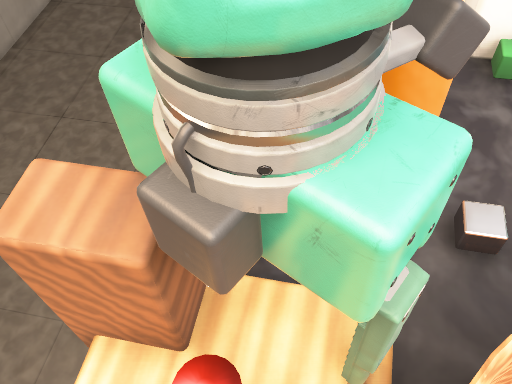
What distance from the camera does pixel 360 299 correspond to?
0.135 metres

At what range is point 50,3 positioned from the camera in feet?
6.983

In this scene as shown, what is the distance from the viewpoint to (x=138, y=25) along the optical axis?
6.541 ft

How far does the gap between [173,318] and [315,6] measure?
0.549ft

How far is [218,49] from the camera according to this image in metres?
0.091

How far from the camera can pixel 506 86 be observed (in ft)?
1.393

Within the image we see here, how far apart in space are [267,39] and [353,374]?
178 mm

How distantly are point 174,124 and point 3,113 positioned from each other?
1827 mm

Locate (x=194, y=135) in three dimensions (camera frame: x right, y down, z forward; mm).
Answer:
(-16, -14, 119)

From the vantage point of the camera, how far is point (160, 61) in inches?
4.19

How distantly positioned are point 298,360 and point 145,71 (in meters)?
0.165

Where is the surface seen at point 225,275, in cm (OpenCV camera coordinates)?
(-0.9, 2.5, 14.1)

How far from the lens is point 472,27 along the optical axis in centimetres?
16.5

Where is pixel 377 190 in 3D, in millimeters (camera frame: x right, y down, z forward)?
(30, 0, 117)

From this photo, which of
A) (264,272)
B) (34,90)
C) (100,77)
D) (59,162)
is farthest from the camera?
(34,90)

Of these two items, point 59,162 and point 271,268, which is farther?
point 271,268

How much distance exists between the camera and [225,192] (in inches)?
4.91

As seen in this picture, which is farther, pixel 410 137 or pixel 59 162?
pixel 59 162

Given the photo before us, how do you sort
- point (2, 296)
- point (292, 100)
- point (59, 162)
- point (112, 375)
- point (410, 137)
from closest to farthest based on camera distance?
point (292, 100)
point (410, 137)
point (59, 162)
point (112, 375)
point (2, 296)

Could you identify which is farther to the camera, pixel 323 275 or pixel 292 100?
pixel 323 275

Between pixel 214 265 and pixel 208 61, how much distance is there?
60mm

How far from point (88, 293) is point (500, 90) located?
38.9 cm

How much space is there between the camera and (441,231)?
0.336 meters
